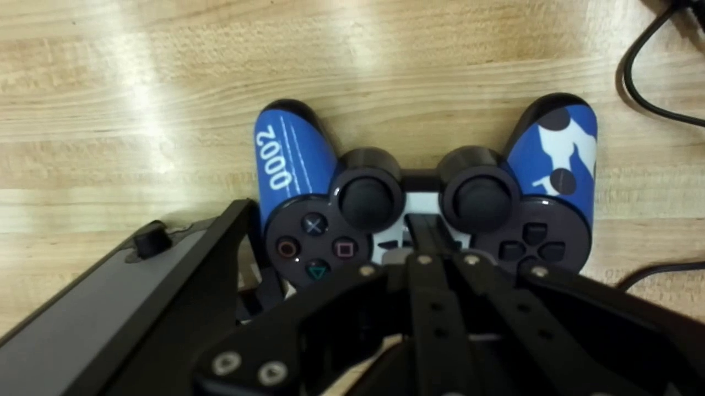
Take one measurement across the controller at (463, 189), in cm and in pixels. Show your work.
True size ≈ 13.8 cm
Endpoints: (259, 193), (594, 187)
Size in the image = √((594 - 259)² + (193 - 187)²) = 335 px
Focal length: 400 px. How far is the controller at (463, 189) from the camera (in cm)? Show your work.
Distance = focal length · true size / size in the image = 400 · 13.8 / 335 = 16.5 cm
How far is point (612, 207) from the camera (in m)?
0.203
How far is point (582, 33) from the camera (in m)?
0.185
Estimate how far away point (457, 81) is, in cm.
19.6
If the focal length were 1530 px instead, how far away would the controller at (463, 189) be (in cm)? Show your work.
Distance = focal length · true size / size in the image = 1530 · 13.8 / 335 = 63.0 cm
